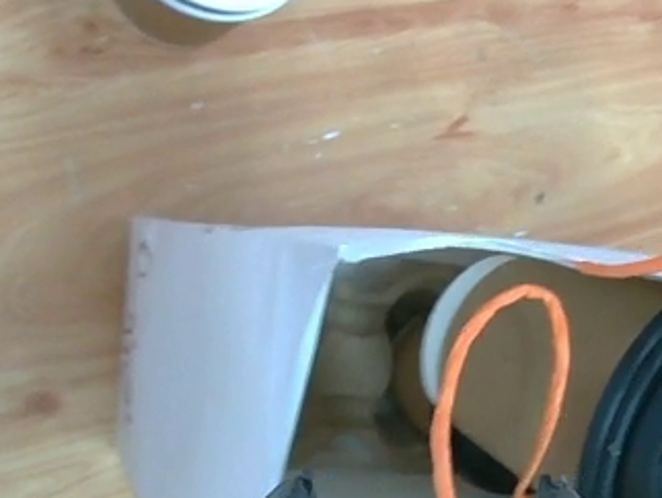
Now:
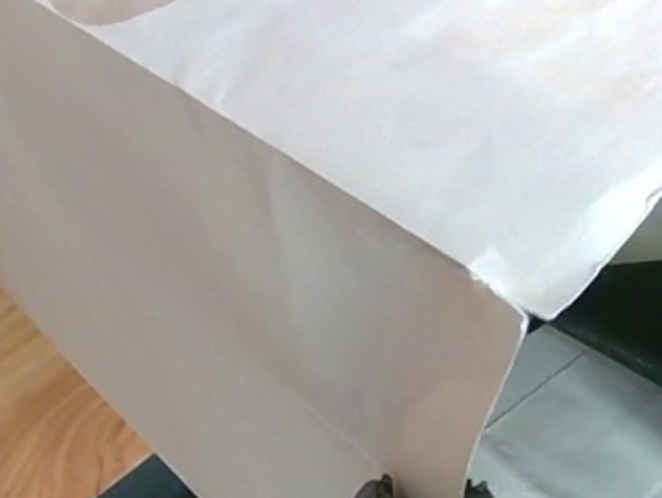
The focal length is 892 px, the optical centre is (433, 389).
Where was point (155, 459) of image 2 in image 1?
out of view
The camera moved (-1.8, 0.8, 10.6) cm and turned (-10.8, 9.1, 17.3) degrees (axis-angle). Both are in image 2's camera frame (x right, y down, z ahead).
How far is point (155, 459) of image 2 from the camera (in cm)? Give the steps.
Same point in image 1: out of view, so can't triangulate
Depth: about 37.7 cm
